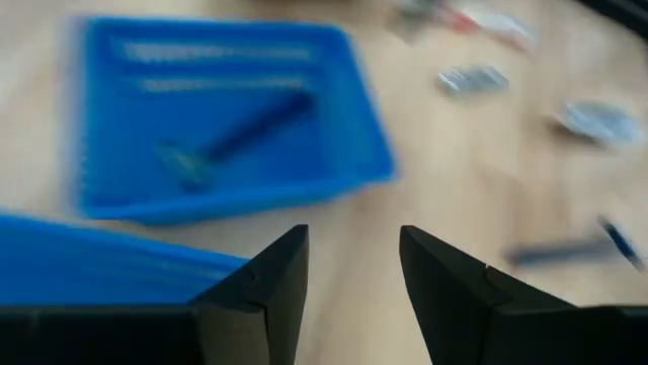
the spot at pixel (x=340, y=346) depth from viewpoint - 0.19 m
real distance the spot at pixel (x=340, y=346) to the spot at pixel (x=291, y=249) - 0.13 m
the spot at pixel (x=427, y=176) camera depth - 0.26 m
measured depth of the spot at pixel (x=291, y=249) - 0.09 m
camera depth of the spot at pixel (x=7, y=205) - 0.18 m
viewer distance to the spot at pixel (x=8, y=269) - 0.16 m
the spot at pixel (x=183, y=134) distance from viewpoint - 0.22 m
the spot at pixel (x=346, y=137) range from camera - 0.22 m
